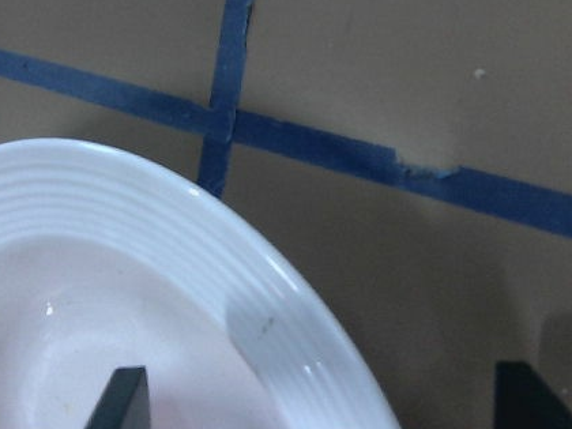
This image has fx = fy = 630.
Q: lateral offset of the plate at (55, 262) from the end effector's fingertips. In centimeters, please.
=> left: 8.0 cm
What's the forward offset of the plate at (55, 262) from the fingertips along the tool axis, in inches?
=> 1.6 in
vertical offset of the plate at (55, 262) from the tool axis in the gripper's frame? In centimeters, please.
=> up: 2.0 cm
